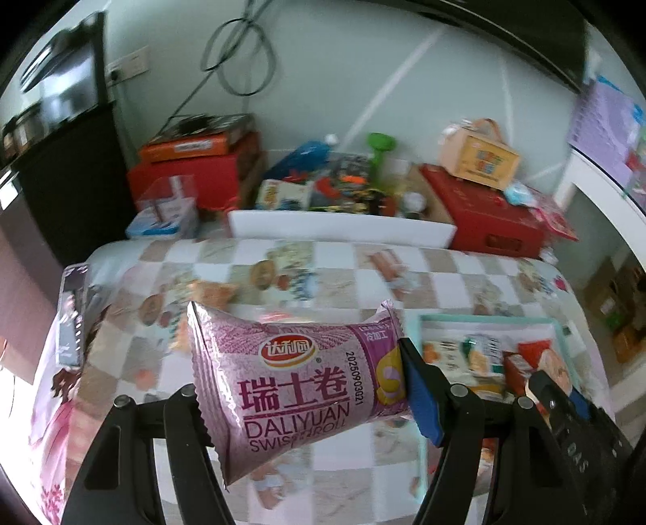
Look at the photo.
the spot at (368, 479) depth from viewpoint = 0.182m.
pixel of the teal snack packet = No teal snack packet in view.
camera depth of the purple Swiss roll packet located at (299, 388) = 0.073m.
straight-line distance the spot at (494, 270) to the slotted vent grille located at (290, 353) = No slotted vent grille in view.
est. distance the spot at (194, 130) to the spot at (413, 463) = 0.675m.
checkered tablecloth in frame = Yes.
